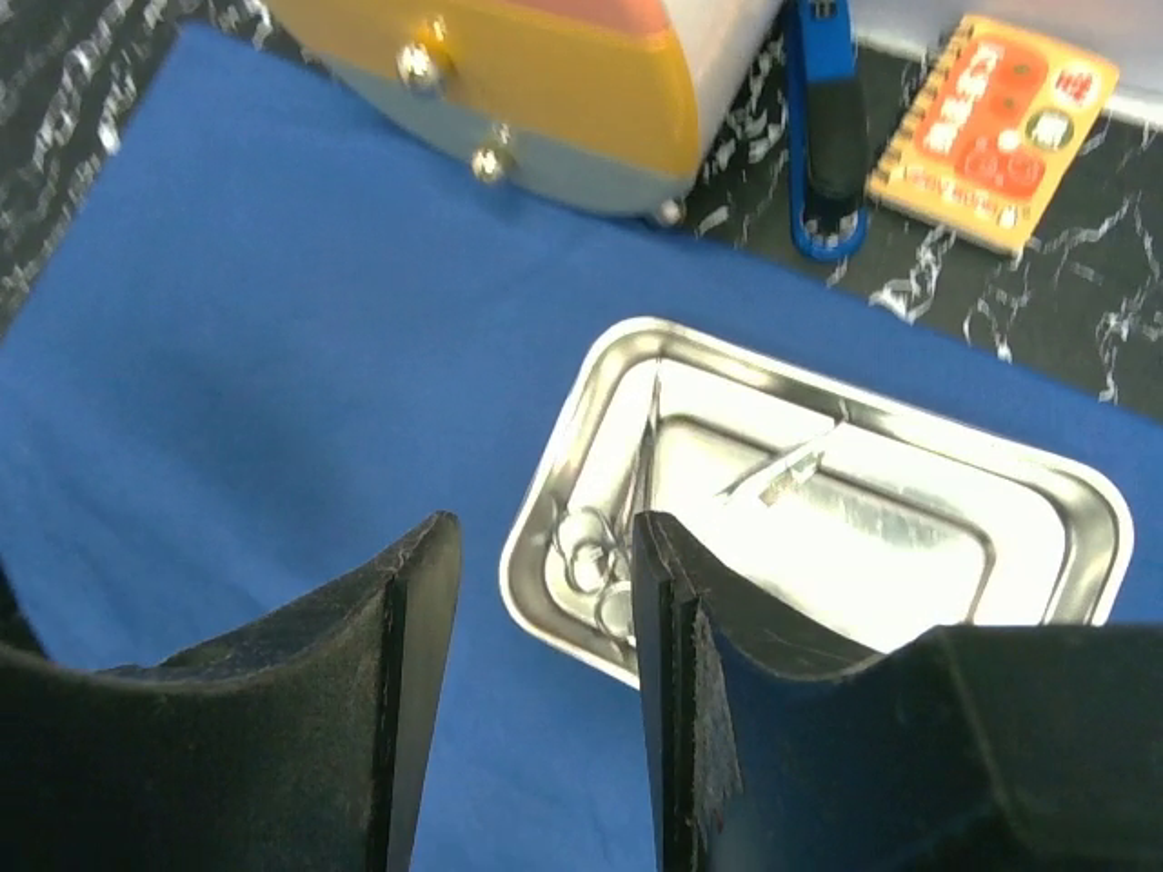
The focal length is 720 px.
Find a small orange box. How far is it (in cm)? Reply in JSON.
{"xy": [991, 128], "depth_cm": 35.1}
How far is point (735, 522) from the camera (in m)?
0.357
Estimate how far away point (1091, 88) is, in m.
0.345
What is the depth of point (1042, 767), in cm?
3.0
